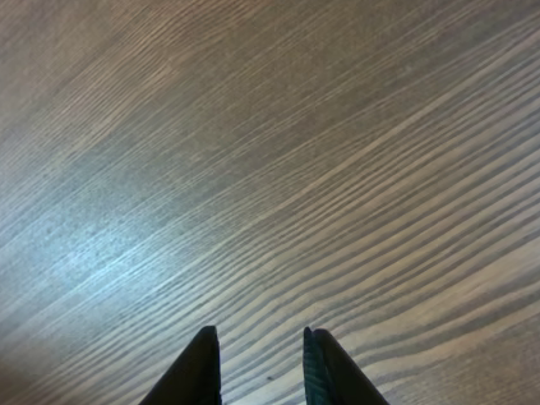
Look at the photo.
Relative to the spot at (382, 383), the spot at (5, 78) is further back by 0.044 metres.
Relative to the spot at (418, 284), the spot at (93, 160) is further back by 0.046 metres.
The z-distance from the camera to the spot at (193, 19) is 0.292 metres.
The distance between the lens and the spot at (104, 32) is 0.309 metres.
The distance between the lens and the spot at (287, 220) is 0.292 metres.
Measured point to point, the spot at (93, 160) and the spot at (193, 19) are 0.131 metres apart.
